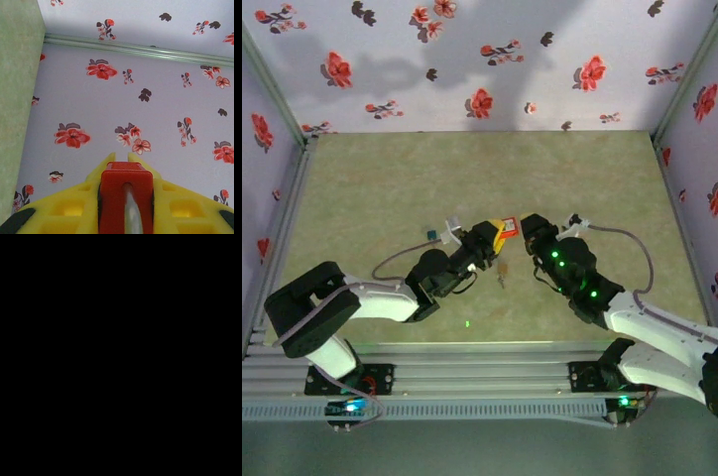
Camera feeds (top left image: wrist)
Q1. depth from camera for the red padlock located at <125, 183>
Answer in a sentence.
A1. From the viewpoint of this photo, the red padlock located at <125, 183> is 7.7 centimetres away.

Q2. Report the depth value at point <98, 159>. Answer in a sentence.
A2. The z-distance from the camera to point <98, 159> is 66.0 centimetres.

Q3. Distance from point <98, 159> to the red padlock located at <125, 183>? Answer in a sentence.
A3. Between the red padlock located at <125, 183> and point <98, 159>, the distance is 59.8 centimetres.

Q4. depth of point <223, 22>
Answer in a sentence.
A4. Along the camera's viewing axis, point <223, 22> is 63.5 centimetres out.

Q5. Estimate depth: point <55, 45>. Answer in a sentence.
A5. The distance between the lens and point <55, 45> is 74.7 centimetres.

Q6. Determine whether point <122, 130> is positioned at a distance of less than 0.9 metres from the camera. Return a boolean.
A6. true

